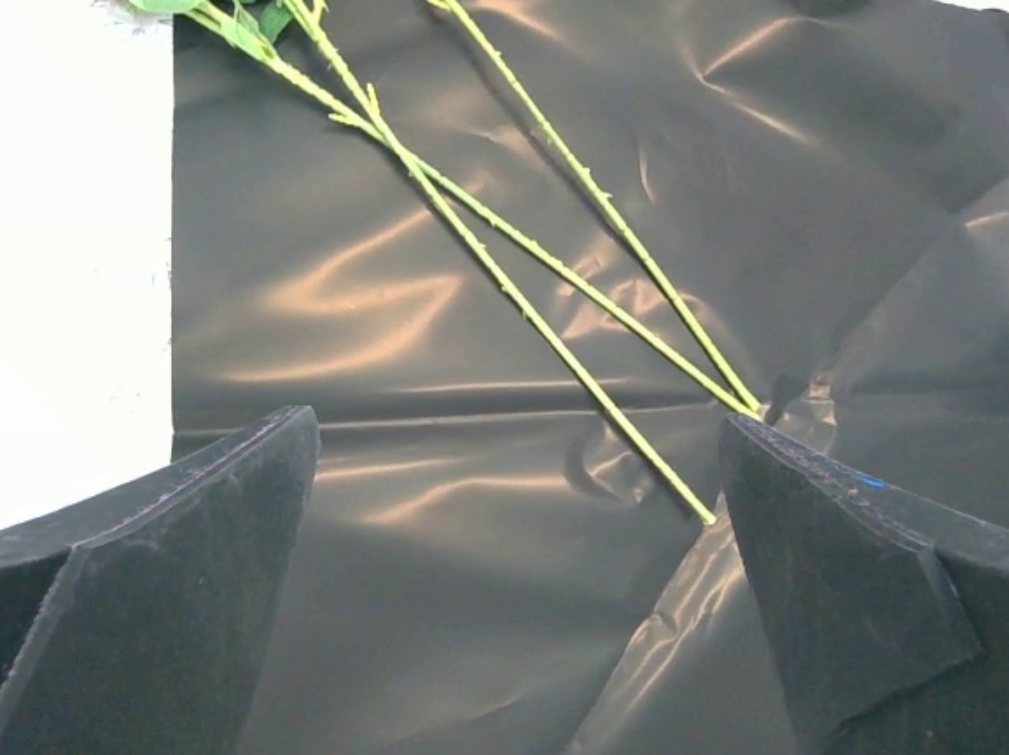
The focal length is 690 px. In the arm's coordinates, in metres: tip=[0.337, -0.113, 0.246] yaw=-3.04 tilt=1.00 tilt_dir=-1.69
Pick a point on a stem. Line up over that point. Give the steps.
Stem: pixel (712, 348)
Where the gripper would land: (382, 410)
Offset right in the image ≈ 0.197 m
Offset up in the image ≈ 0.038 m
Image right, in the arm's axes = (cos(yaw), sin(yaw)) = (cos(-3.04), sin(-3.04)) = (-0.995, -0.101)
Image up, in the arm's axes = (-sin(yaw), cos(yaw)) = (0.101, -0.995)
Move = offset right · image right + offset up · image up = 0.197 · (-0.995, -0.101) + 0.038 · (0.101, -0.995) = (-0.192, -0.058) m
Goal = tip + move = (0.337, -0.113) + (-0.192, -0.058) = (0.145, -0.171) m
Distance to move = √((-0.192)² + (-0.058)²) = 0.201 m
Lined up to begin with (within 0.02 m)? 0.201 ≥ 0.02, so no
